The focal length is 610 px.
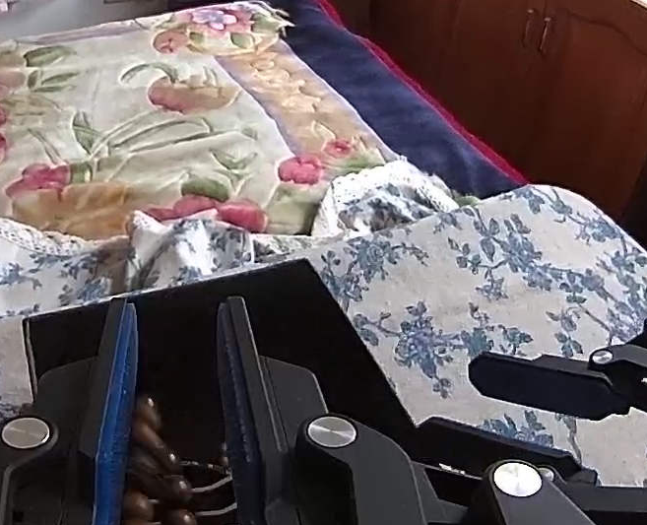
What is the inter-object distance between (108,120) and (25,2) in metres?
1.118

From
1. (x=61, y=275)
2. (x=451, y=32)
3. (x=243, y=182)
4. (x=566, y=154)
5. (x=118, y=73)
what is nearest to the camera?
(x=61, y=275)

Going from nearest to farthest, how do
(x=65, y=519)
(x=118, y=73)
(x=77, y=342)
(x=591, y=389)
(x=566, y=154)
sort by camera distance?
(x=65, y=519) < (x=591, y=389) < (x=77, y=342) < (x=118, y=73) < (x=566, y=154)

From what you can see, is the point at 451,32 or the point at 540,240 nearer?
the point at 540,240

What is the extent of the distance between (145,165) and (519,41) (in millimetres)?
1055

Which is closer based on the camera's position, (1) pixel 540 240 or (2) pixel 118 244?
(1) pixel 540 240

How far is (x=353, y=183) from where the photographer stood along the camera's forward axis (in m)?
0.857

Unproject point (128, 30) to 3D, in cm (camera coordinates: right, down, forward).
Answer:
(-41.0, -49.8, 118.4)

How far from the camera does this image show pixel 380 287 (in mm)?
351

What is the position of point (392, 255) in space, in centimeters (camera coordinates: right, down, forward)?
(4.2, -0.4, 37.1)

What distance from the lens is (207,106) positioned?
3.303 feet

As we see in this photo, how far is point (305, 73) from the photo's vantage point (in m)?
1.157

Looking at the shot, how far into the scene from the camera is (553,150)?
1470mm

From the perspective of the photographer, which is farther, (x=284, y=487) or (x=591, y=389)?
(x=591, y=389)

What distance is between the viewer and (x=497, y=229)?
40.6 cm

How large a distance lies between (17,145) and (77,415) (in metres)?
0.916

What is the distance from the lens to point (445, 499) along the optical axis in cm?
8.1

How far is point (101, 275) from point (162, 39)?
0.699 metres

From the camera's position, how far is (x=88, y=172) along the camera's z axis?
82.6 cm

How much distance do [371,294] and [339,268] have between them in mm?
26

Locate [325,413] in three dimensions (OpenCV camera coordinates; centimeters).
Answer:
(0.1, 2.4, 9.4)

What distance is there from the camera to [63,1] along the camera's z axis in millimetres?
1744

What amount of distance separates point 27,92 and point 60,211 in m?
0.380
